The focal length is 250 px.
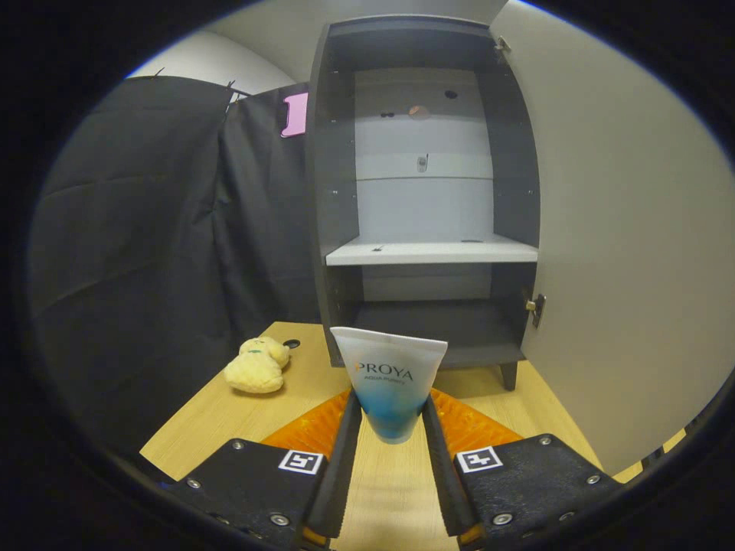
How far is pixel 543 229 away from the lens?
123 millimetres

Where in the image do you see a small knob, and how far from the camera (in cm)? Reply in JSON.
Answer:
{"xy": [532, 307], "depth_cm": 13.0}

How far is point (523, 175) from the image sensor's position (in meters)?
0.147

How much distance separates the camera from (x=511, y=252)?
0.458 feet

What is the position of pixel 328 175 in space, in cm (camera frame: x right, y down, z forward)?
(-2.8, -7.8, 15.7)

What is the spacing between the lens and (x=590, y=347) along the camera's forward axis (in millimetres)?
74

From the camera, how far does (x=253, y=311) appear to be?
0.406 m

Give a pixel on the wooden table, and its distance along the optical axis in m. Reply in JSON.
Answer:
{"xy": [220, 421], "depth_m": 0.146}

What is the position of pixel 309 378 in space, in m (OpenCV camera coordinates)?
(-0.055, 0.106, 0.207)

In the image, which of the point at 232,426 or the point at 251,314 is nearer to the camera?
the point at 232,426

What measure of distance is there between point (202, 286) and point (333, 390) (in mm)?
307

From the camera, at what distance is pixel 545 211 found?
0.119 metres

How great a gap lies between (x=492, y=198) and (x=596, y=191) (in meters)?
0.161

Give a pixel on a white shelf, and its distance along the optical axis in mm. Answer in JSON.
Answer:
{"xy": [430, 251], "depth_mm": 155}

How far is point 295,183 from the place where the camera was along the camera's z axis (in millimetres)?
376

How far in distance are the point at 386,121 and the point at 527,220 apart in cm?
18.4

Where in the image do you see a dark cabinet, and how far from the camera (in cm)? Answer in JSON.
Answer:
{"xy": [331, 191], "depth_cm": 16.5}

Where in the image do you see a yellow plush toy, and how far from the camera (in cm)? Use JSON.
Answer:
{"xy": [256, 366], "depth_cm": 18.1}

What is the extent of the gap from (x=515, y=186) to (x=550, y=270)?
3.67 inches

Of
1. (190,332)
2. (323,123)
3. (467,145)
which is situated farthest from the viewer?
(190,332)

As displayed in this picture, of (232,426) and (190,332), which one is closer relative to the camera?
(232,426)

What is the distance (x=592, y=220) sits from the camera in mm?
76
